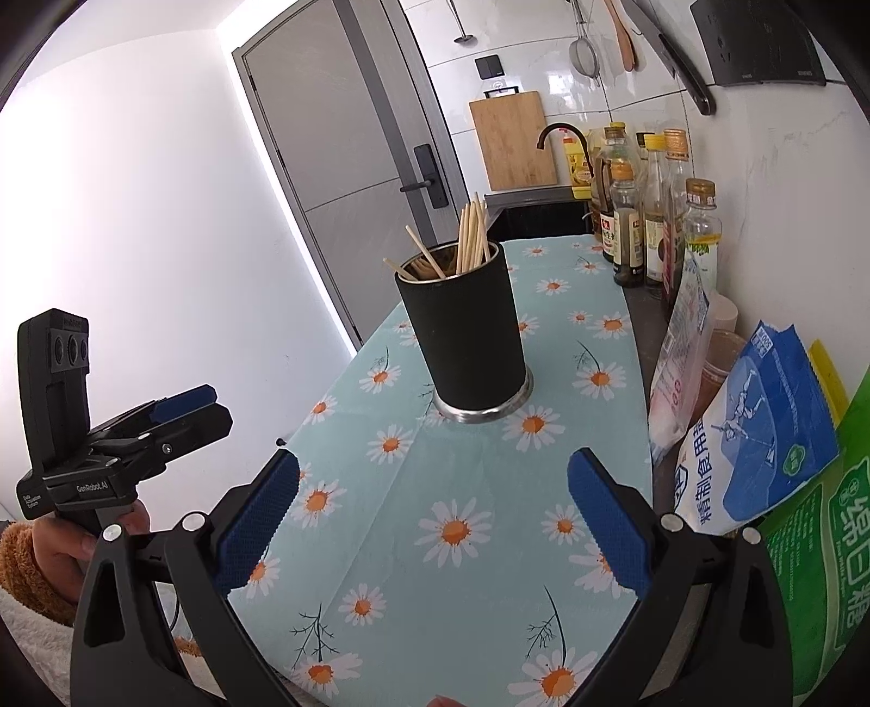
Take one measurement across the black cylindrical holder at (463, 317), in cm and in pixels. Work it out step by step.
Real span ≈ 9.7 cm
Edges: (422, 352), (517, 322)
Apparent span = √((517 - 422)² + (352 - 322)²) = 100 px
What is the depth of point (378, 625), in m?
0.200
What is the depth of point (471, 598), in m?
0.203
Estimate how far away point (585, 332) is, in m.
0.410
